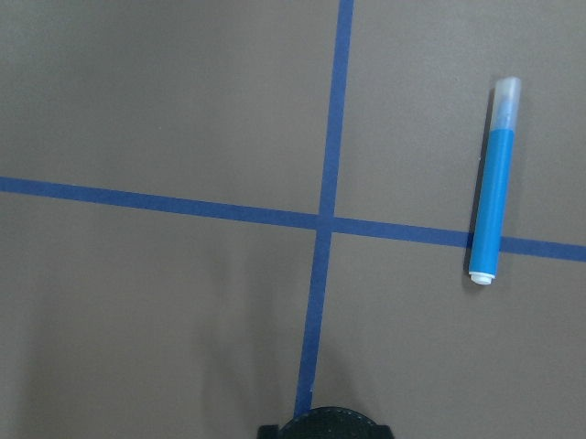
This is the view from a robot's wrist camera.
Q: What's the range from the camera to the spot at 407,367?
A: Approx. 10in.
Q: I want to know how far the spot at 302,119 is from the spot at 436,144.
A: Approx. 4in.
Q: depth of the spot at 376,299
A: Approx. 11in.
Q: How much distance separates the camera from the spot at 302,119?
A: Approx. 11in.
